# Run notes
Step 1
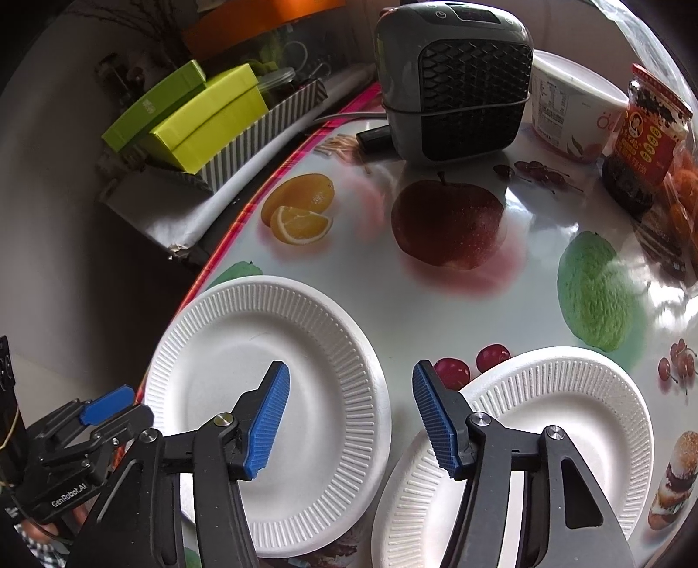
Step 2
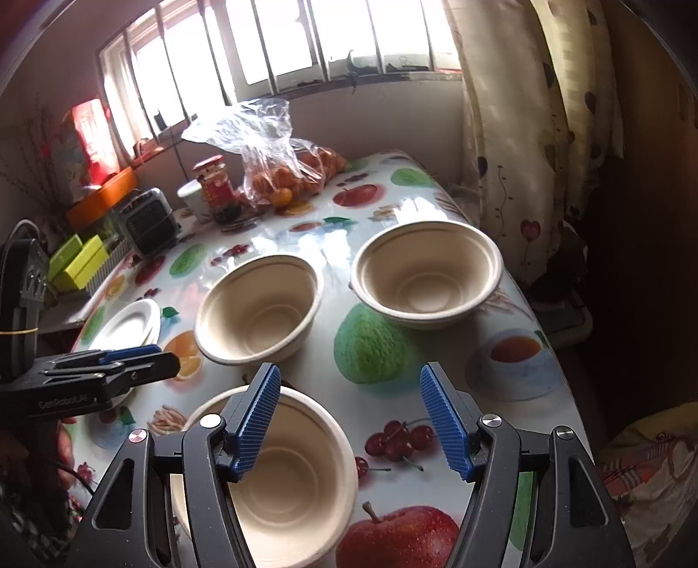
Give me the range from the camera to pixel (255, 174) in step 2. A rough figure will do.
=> Around 470 mm.
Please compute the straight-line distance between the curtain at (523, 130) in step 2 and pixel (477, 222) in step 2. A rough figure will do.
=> Around 267 mm.
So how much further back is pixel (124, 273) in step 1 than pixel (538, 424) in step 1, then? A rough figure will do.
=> Around 599 mm.
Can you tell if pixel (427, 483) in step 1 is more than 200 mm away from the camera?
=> No.
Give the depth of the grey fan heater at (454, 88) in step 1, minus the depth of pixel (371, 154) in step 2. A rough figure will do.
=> -521 mm.
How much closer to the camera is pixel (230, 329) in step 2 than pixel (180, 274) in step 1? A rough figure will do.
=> 645 mm.
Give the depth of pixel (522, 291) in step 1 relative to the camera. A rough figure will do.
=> Around 137 mm.
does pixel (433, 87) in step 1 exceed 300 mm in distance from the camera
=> No.
